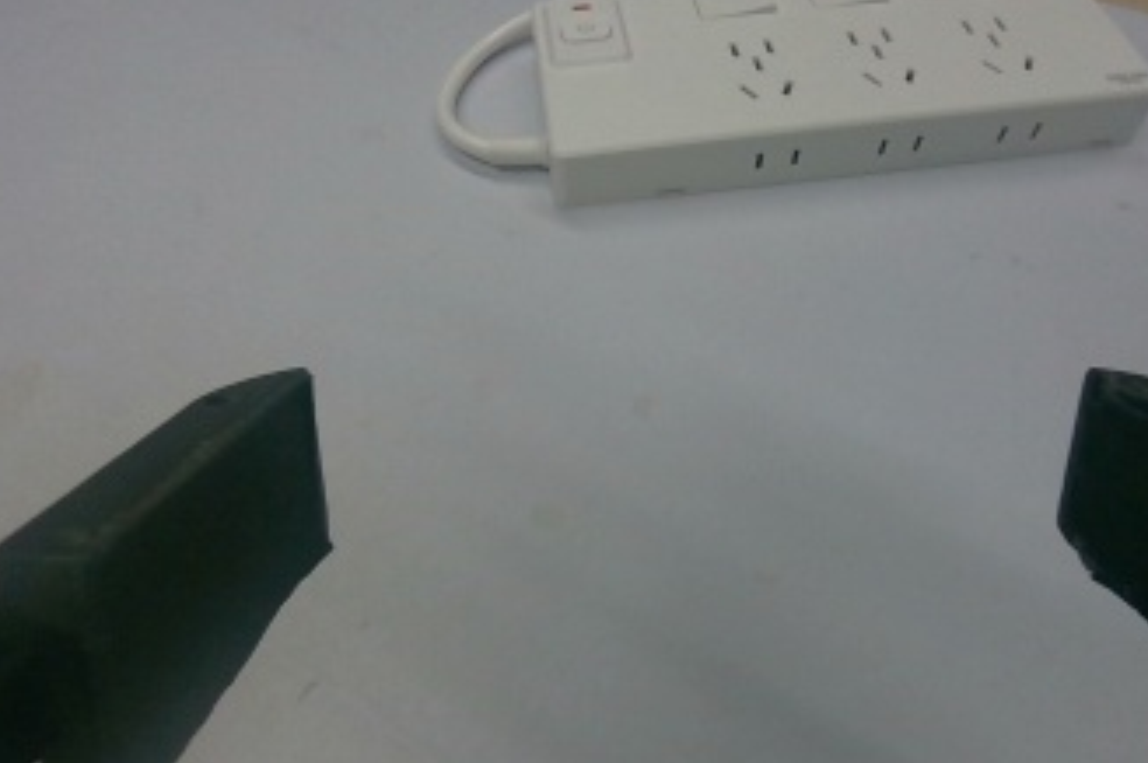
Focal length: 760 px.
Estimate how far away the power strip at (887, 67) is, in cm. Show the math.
Physical size ≈ 20.9 cm
Opposite edges: (548, 104), (1129, 42)
Size in pixels = √((1129 - 548)² + (104 - 42)²) = 584 px
Depth = focal length · physical size / size in pixels = 760 · 20.9 / 584 = 27.2 cm
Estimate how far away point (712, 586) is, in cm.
19.2
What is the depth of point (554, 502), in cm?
20.5
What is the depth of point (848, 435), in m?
0.21
